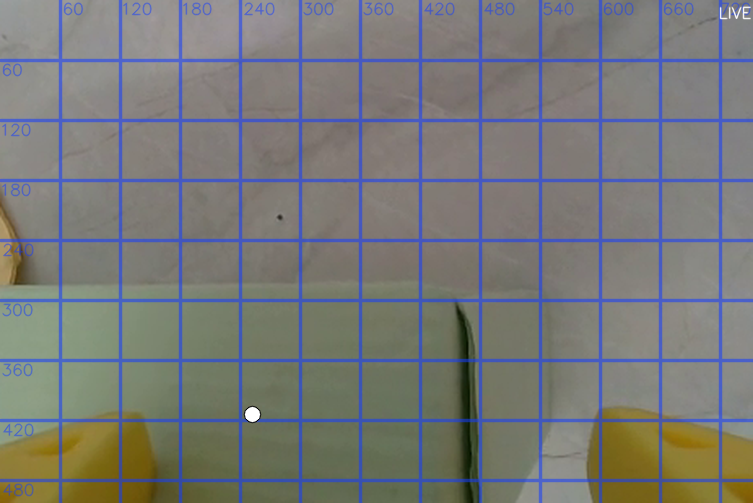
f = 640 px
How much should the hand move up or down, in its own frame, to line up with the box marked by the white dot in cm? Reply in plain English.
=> 0.4 cm up relative to the gripper axis.
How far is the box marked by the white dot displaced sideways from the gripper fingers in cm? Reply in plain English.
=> Maybe 1.7 cm to the left.
